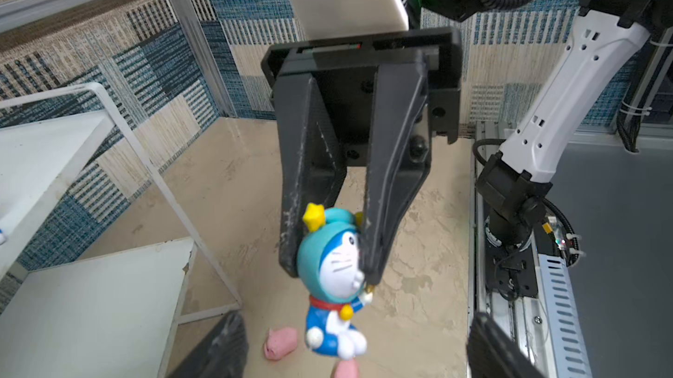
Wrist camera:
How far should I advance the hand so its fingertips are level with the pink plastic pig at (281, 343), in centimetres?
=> 20.5 centimetres
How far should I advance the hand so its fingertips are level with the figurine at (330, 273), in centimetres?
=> 1.7 centimetres
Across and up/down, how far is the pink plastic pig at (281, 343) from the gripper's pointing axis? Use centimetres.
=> 10.3 centimetres to the left, 31.4 centimetres down
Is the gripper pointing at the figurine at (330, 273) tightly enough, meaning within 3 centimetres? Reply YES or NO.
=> YES
